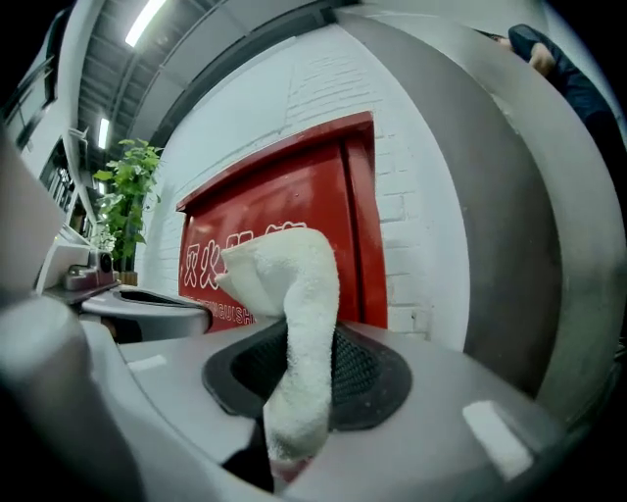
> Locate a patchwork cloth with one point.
I can't spot any patchwork cloth.
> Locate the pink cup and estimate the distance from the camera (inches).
I don't see any pink cup in this image.
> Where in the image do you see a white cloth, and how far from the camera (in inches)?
[290, 294], 3.5 inches
